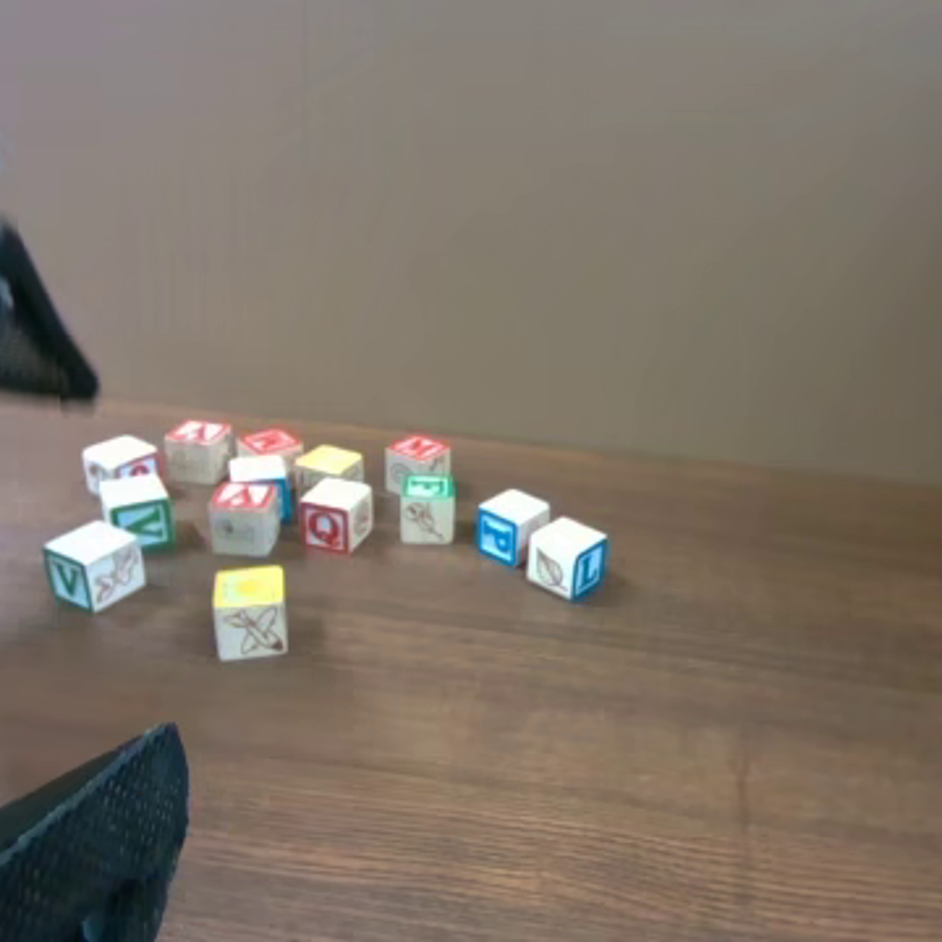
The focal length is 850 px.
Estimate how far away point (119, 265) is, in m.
0.597
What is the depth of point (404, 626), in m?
0.419
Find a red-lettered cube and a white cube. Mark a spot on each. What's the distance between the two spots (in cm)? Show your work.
Red-lettered cube: pixel (200, 440), depth ≈ 52.4 cm
White cube: pixel (95, 563), depth ≈ 39.7 cm
Gap in the image plane ≈ 6.3 cm
Depth gap = 52.4 − 39.7 = 12.7 cm
Distance = √(gap in the image plane² + depth gap²) = √(6.3² + 12.7²) = 14.2 cm
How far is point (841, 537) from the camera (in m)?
0.556
